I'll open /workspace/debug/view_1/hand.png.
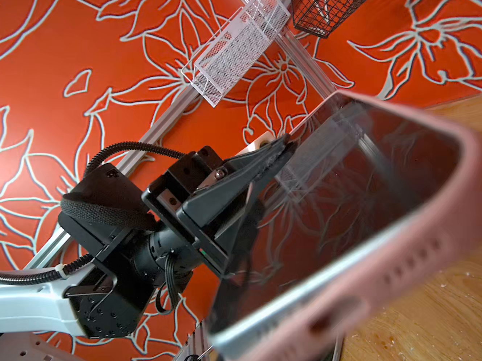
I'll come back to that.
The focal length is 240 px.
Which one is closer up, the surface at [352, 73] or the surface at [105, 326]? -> The surface at [105, 326]
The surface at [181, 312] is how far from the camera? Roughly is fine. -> Approx. 699 mm
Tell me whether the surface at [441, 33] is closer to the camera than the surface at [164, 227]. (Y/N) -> N
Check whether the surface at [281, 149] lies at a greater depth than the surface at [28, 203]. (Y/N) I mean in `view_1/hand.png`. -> N
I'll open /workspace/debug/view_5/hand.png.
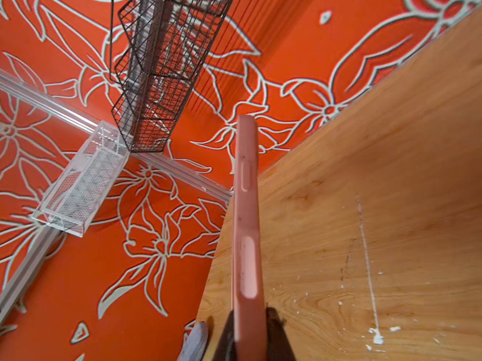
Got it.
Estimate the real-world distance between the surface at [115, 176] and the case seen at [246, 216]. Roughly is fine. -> Approx. 715 mm
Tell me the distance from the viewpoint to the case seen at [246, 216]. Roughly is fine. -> Approx. 98 mm
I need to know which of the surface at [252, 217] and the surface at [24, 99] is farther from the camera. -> The surface at [24, 99]
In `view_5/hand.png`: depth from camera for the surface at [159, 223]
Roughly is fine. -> Approx. 790 mm
